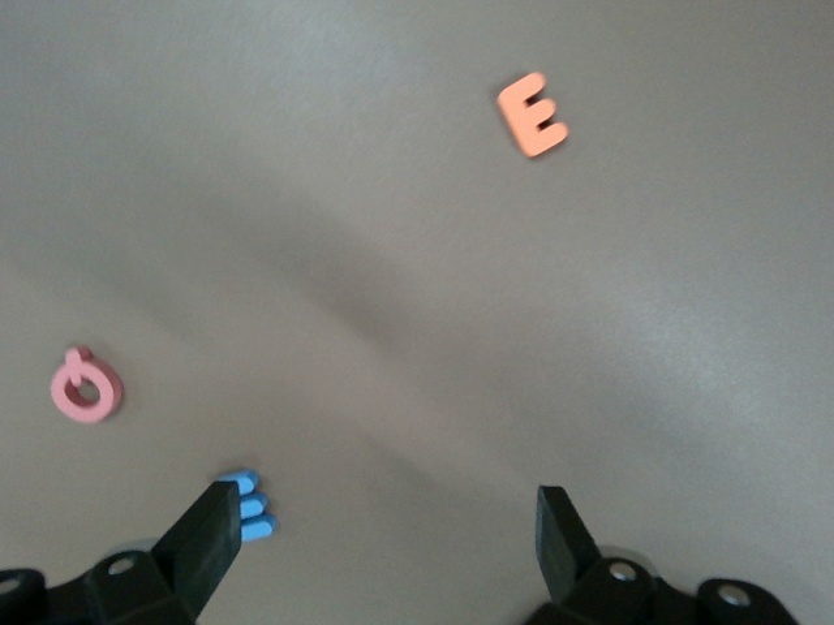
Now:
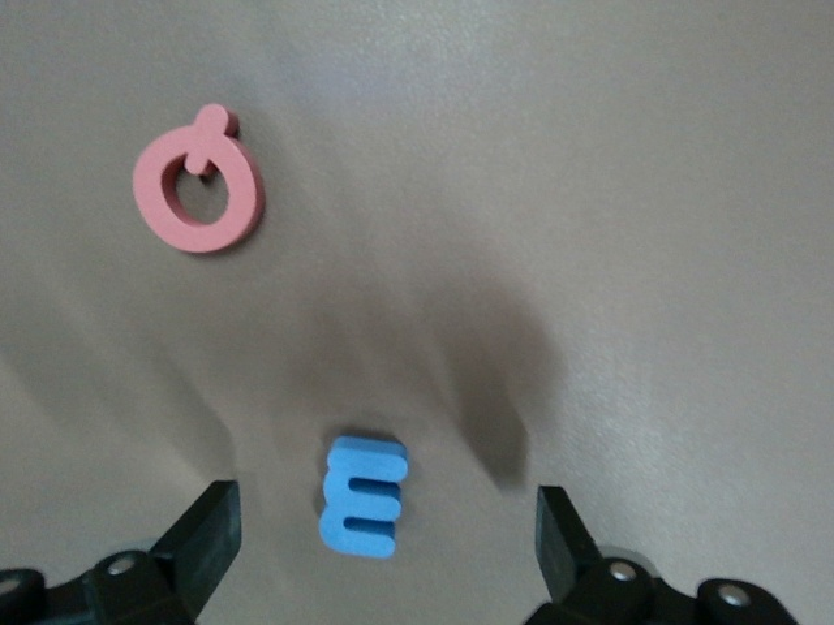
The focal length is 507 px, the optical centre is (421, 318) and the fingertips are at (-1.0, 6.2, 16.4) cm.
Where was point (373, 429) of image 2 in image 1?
[231, 466]
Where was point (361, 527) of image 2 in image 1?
[247, 523]
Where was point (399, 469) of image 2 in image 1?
[248, 484]
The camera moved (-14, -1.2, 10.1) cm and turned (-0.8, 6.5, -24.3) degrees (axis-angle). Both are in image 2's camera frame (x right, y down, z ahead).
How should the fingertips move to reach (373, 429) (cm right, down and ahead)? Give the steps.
Match in image 1: (231, 466)
Lens distortion: small
With the camera's turn undone = (231, 466) rotated by (0.8, -6.5, 24.3) degrees = (118, 358)
Disparity in x = 118 - 373 = -255 px
Pixels from centre = 118 - 421 = -303 px
Depth = (focal length × move right - pixels from centre × move ahead) / disparity = (507 × (-14) - (-303) × 10.1) / (-255) = (-7098 - (-3060.3)) / (-255) = -4037.7 / (-255) = 15.8 cm
Right of the camera = (x - centre x) × depth / focal length = (373 - 421) × 15.8 / 507 = -1.5 cm
Down from the camera = (y - centre y) × depth / focal length = (429 - 318) × 15.8 / 507 = 3.5 cm
Offset = (right, down, depth) - fingertips = (-1.5, 3.5, 15.8) - (-1.0, 6.2, 16.4) = (-0.5, -2.7, -0.6) cm
Between the fingers? no
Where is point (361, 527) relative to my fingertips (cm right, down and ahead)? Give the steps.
Match in image 1: (247, 523)
Lens distortion: small
With the camera's turn undone = (247, 523) rotated by (0.8, -6.5, 24.3) degrees = (110, 420)
Disparity in x = 110 - 361 = -251 px
Pixels from centre = 110 - 421 = -311 px
Depth = (focal length × move right - pixels from centre × move ahead) / disparity = (507 × (-14) - (-311) × 10.1) / (-251) = (-7098 - (-3141.1)) / (-251) = -3956.9 / (-251) = 15.8 cm
Right of the camera = (x - centre x) × depth / focal length = (361 - 421) × 15.8 / 507 = -1.9 cm
Down from the camera = (y - centre y) × depth / focal length = (527 - 318) × 15.8 / 507 = 6.5 cm
Offset = (right, down, depth) - fingertips = (-1.9, 6.5, 15.8) - (-1.0, 6.2, 16.4) = (-0.9, 0.3, -0.6) cm
Between the fingers? yes
